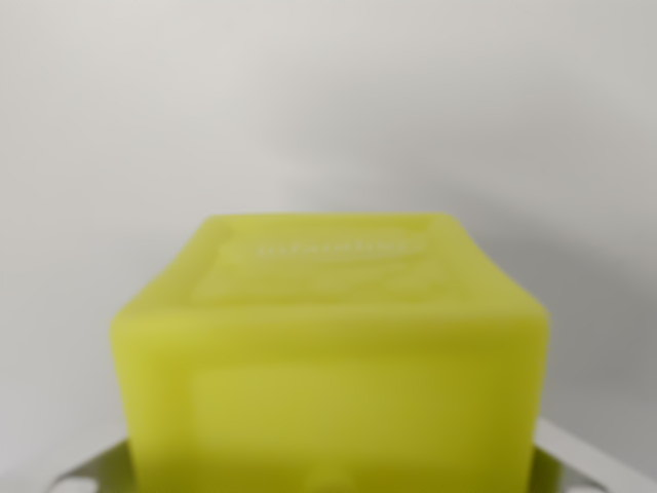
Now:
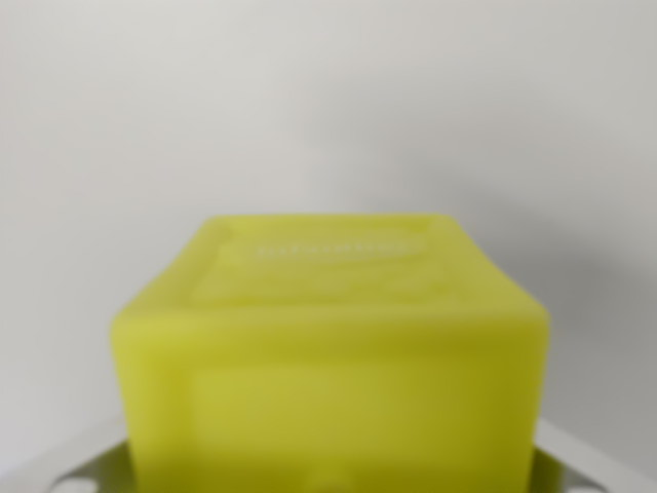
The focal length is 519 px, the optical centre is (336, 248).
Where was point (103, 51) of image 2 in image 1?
[12, 34]
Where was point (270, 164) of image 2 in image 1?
[245, 187]
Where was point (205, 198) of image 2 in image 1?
[158, 232]
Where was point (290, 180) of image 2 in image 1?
[272, 208]
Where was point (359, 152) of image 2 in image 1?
[366, 171]
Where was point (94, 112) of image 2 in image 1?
[4, 117]
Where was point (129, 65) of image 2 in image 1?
[49, 52]
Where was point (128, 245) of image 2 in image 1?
[57, 295]
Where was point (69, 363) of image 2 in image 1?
out of view
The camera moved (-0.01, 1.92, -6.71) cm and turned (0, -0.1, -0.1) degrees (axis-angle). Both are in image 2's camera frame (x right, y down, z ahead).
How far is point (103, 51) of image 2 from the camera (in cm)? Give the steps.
Same point in image 1: (12, 34)
Lens distortion: small
Without the rotation = (12, 34) rotated by (0, 0.1, 0.1) degrees = (14, 34)
Parallax in x = 14 - 103 = -89 px
Pixels from centre = 14 - 336 = -322 px
Depth = (focal length * move right - pixels from centre * move ahead) / parallax = (519 * (-0.01) - (-322) * (-6.71)) / (-89) = (-5.19 - 2160.62) / (-89) = -2165.81 / (-89) = 24.3 cm
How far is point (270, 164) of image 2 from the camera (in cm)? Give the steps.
Same point in image 1: (245, 187)
Lens distortion: small
Without the rotation = (245, 187) rotated by (0, 0.1, 0.1) degrees = (246, 187)
Parallax in x = 246 - 270 = -24 px
Pixels from centre = 246 - 336 = -90 px
Depth = (focal length * move right - pixels from centre * move ahead) / parallax = (519 * (-0.01) - (-90) * (-6.71)) / (-24) = (-5.19 - 603.9) / (-24) = -609.09 / (-24) = 25.4 cm
